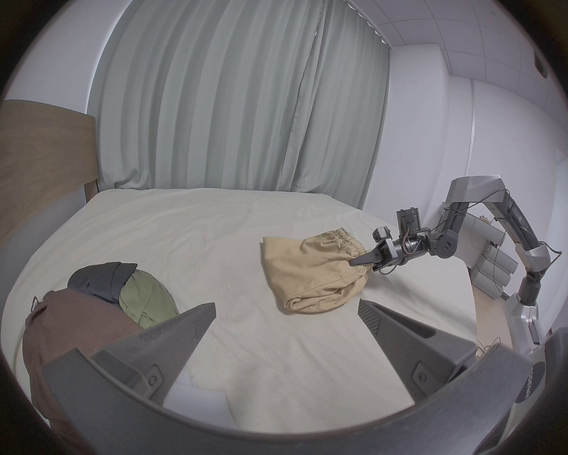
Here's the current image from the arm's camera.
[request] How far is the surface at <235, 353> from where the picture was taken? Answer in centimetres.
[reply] 17.6 cm
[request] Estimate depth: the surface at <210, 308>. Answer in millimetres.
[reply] 84 mm
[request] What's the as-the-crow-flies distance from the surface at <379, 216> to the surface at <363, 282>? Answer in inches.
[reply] 78.3 in
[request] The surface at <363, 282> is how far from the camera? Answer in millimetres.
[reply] 307 mm
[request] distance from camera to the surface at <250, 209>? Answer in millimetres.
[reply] 746 mm
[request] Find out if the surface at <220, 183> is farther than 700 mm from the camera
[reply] yes
